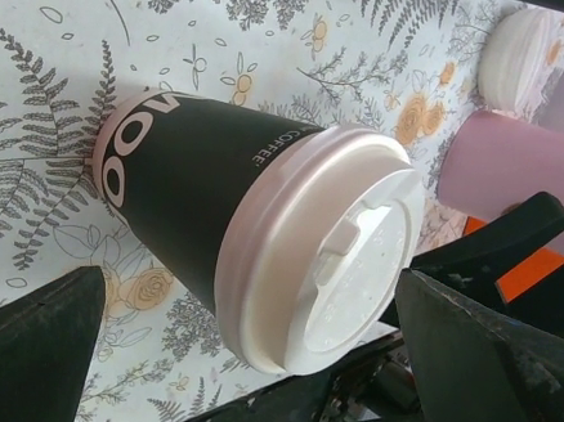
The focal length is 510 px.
**Question:** Packing a shelf left to right in the order shown in the photo, does the white lid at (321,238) go in after or before the pink cup?
**Answer:** before

**Question:** Should the camera swing left or right to bring the pink cup toward the centre of the view?
**Answer:** right

**Question:** First claim: the white lid is closer to the camera than the pink cup. Second claim: the pink cup is closer to the camera than the white lid. Which should be accepted, the second claim or the first claim?
**Answer:** the first claim

**Question:** With only the camera's flash lighting them and equally reflective surfaces, which should I tell someone will look brighter, the white lid or the pink cup?
**Answer:** the white lid

